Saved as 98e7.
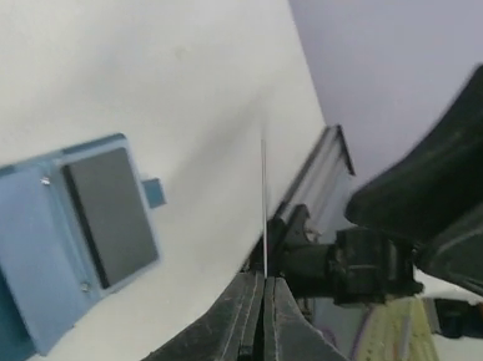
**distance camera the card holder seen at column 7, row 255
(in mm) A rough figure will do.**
Approximately 250 mm.

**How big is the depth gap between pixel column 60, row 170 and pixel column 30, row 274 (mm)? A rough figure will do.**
by 47 mm

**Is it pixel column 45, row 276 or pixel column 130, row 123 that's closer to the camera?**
Pixel column 45, row 276 is closer.

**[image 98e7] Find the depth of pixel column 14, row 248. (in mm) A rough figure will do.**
The camera is 256 mm from pixel column 14, row 248.

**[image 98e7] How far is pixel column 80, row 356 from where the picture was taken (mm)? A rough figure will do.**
I'd estimate 311 mm.

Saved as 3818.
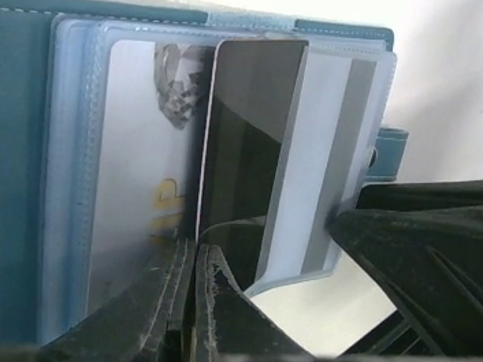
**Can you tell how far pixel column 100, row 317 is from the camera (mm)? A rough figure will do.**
About 88 mm from the camera.

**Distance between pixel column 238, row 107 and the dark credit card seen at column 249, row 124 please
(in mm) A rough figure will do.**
About 8 mm apart.

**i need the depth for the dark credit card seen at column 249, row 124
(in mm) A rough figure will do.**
That's 152 mm.

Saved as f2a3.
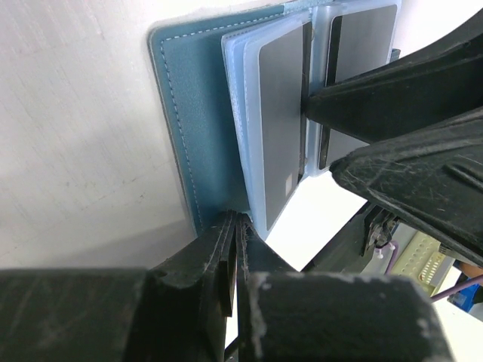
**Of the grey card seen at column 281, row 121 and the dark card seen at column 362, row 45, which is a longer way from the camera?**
Looks like the dark card.

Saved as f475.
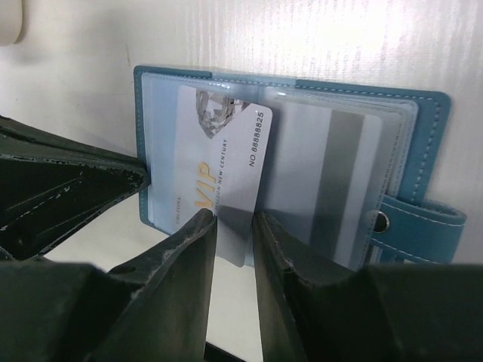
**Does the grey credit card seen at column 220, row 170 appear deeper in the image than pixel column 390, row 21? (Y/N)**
Y

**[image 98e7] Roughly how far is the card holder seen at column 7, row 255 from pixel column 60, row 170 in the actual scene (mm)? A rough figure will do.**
About 75 mm.

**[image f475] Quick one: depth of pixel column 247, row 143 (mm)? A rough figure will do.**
Somewhere near 133 mm.

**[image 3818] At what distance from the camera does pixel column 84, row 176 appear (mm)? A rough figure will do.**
The camera is 126 mm from pixel column 84, row 176.

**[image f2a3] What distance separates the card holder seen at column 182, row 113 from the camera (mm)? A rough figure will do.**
About 108 mm from the camera.

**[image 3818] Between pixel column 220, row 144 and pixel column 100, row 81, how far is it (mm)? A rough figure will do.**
I'd say 39 mm.

